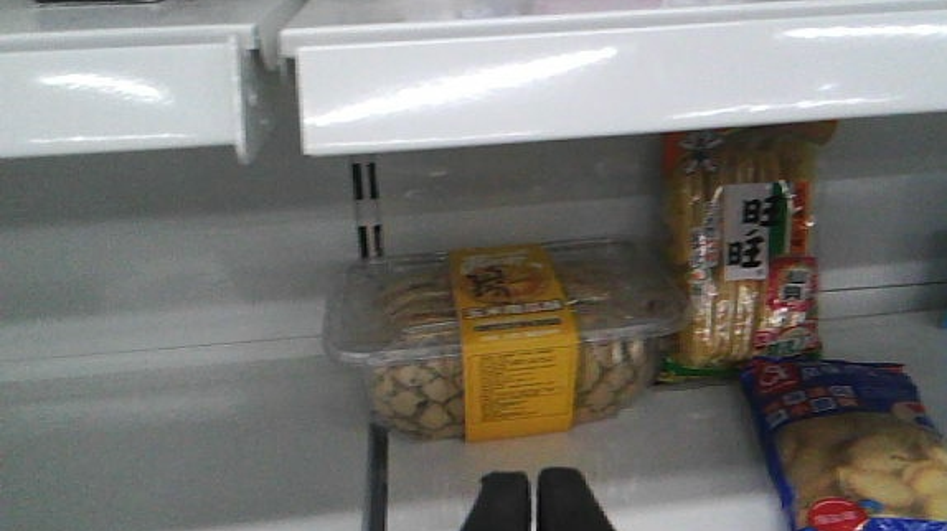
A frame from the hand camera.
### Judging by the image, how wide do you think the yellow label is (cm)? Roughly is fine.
7 centimetres.

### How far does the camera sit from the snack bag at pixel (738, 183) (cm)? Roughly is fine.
59 centimetres.

